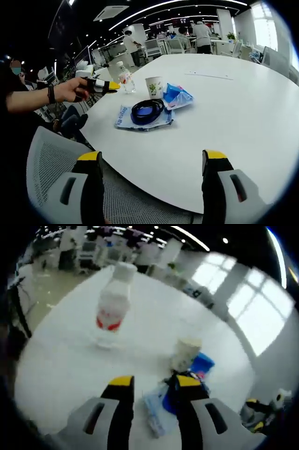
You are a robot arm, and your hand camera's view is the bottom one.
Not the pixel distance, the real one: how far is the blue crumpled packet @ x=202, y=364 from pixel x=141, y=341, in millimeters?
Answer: 197 millimeters
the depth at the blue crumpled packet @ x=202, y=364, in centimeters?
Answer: 27.3 centimeters
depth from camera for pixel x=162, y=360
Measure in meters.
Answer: 0.269 meters
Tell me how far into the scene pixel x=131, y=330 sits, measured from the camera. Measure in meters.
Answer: 0.284 meters
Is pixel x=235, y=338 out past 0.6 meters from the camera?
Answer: yes
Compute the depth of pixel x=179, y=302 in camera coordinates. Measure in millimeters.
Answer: 714 millimeters
